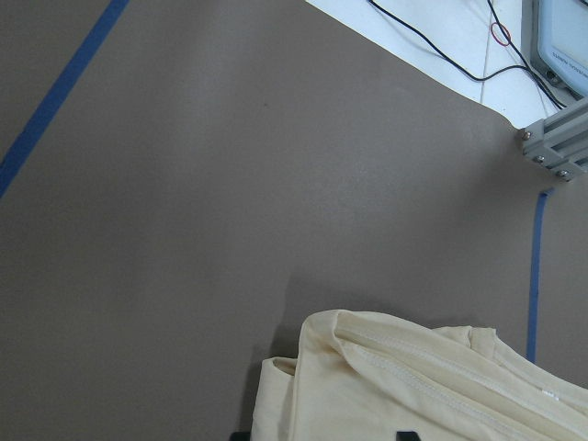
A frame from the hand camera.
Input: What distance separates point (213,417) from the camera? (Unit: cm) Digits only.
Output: 24.3
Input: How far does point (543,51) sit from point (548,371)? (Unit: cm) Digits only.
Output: 51.1
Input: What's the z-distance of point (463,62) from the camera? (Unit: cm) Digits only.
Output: 60.1
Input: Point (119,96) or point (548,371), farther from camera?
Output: point (548,371)
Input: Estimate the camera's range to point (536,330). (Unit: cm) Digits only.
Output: 36.4
